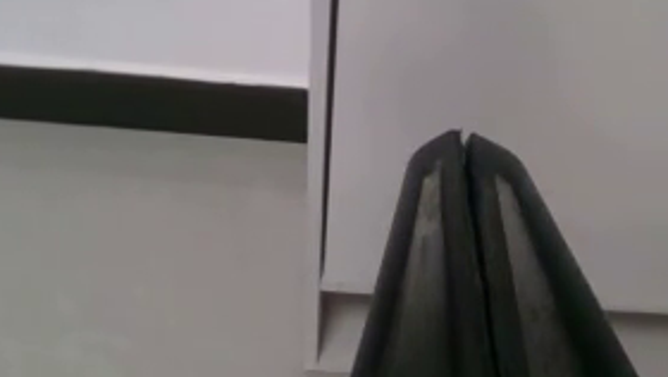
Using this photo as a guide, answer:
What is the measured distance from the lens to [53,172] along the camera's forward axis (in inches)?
26.70

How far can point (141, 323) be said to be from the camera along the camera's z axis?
0.601m

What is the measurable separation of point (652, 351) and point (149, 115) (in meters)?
0.470

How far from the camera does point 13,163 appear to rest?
682 mm

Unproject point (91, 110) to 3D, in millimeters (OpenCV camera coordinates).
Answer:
(-212, -68, 695)

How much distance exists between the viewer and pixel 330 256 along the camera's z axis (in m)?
0.453

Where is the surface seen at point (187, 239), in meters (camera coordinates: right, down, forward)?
(-0.120, 0.042, 0.645)

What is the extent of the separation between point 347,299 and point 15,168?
1.015 feet

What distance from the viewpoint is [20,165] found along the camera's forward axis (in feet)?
2.233

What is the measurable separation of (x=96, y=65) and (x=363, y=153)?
0.366 meters

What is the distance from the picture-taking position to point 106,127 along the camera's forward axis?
2.305ft

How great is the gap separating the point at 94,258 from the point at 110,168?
0.293ft

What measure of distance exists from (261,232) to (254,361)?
4.46 inches

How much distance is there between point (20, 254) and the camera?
24.91 inches

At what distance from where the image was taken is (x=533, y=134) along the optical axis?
370mm

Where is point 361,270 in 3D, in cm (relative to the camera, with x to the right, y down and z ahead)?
(1.6, 4.9, 46.2)

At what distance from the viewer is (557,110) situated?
0.358 meters
